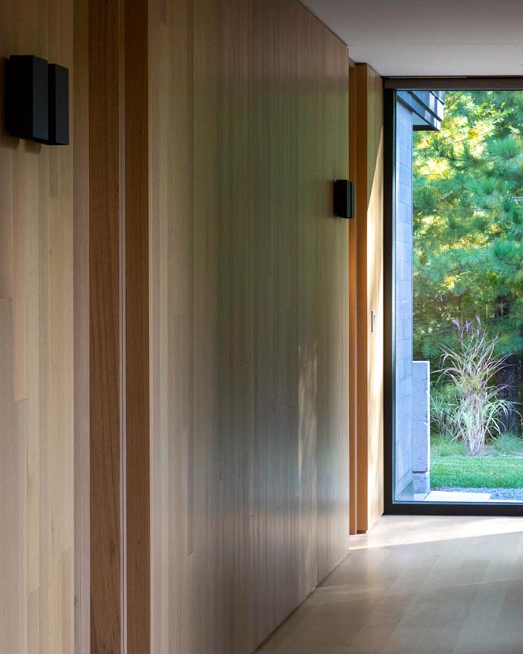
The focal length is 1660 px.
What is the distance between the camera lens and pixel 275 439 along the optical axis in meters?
6.69

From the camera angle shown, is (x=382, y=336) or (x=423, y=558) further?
(x=382, y=336)

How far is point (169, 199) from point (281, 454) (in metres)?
2.06

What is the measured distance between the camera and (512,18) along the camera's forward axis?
774cm

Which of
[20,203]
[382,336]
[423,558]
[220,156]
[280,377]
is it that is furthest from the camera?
[382,336]

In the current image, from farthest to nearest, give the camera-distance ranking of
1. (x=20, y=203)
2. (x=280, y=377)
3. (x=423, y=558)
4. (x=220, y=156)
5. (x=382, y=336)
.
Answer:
(x=382, y=336) → (x=423, y=558) → (x=280, y=377) → (x=220, y=156) → (x=20, y=203)

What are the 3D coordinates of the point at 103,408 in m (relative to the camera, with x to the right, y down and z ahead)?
(-0.45, 0.23, 4.72)

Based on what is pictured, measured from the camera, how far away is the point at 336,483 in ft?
27.8

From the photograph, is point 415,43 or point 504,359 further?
point 504,359

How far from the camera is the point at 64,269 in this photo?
3.95 metres

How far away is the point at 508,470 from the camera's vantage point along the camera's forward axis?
33.6 ft

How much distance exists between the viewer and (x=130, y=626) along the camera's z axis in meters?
4.74

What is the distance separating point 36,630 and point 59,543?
0.24 meters

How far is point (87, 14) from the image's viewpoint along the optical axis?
474 centimetres

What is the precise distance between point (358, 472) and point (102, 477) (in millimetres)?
5045

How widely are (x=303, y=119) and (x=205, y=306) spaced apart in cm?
215

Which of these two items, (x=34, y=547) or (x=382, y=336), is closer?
(x=34, y=547)

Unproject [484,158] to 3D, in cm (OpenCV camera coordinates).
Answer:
(136, -102, 1030)

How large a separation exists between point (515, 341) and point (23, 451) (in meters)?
6.99

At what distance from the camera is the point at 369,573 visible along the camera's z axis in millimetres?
8057

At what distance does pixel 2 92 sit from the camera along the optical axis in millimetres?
3549

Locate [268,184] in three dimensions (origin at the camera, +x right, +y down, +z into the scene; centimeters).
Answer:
(3, -55, 657)

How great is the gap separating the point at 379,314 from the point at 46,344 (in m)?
6.33
